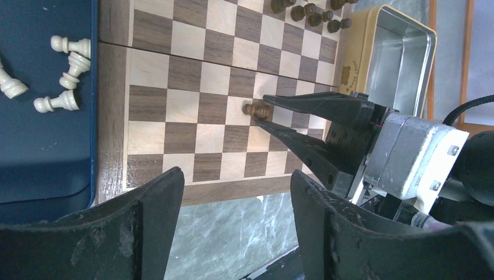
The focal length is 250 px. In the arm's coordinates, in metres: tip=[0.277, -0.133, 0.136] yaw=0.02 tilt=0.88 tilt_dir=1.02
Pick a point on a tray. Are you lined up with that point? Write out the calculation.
Tray: pixel (40, 151)
Where the gripper would land if lowered straight down: (178, 141)
Gap right in the picture ≈ -0.106 m
Gap up in the picture ≈ -0.002 m
Picture right, in the arm's axes = (cos(yaw), sin(yaw)) = (cos(0.02), sin(0.02)) = (1.000, 0.020)
Picture up, in the arm's axes = (-sin(yaw), cos(yaw)) = (-0.020, 1.000)
Move = gap right · picture right + gap up · picture up = -0.106 · (1.000, 0.020) + (-0.002) · (-0.020, 1.000) = (-0.106, -0.004) m
New position = tip + move = (0.277, -0.133) + (-0.106, -0.004) = (0.171, -0.137) m
Distance to move = √((-0.106)² + (-0.004)²) = 0.106 m
Lined up (within 0.02 m)? 0.106 ≥ 0.02, so no
